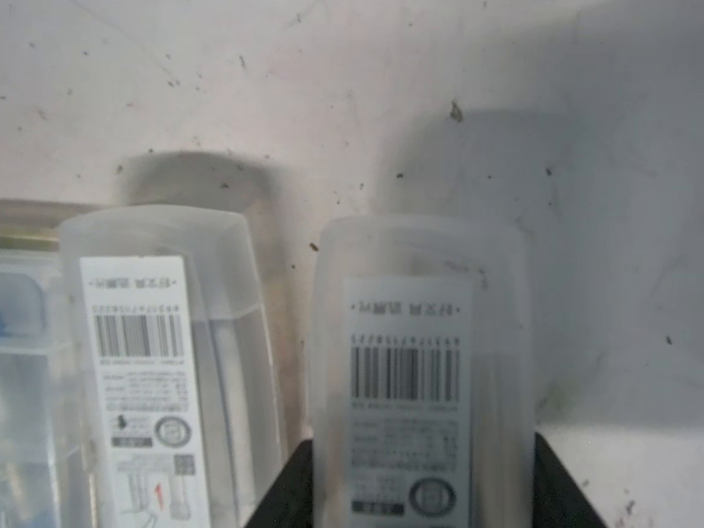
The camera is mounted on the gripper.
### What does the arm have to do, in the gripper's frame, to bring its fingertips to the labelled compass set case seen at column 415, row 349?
right by 0 cm, up by 4 cm, back by 1 cm

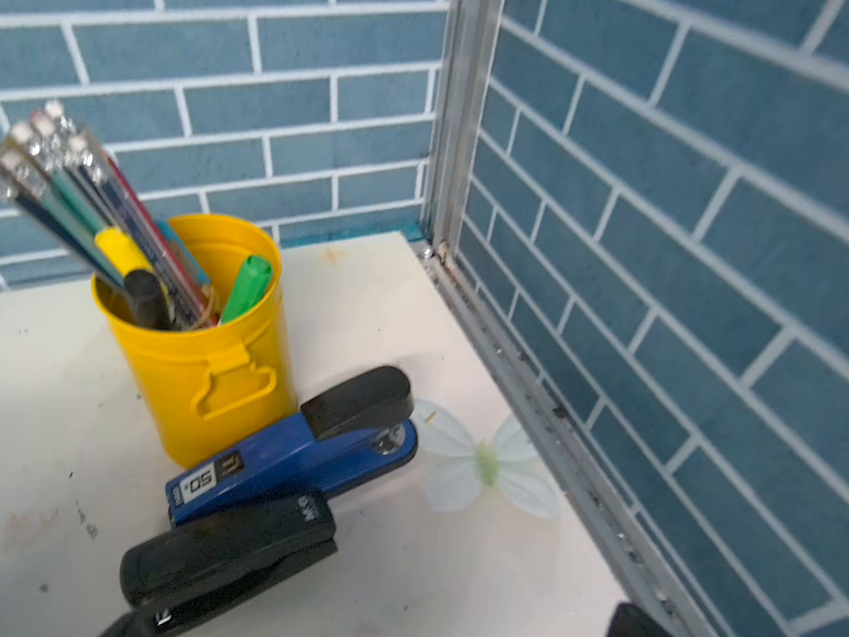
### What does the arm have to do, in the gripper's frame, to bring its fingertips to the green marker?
left by 6 cm, up by 2 cm, forward by 14 cm

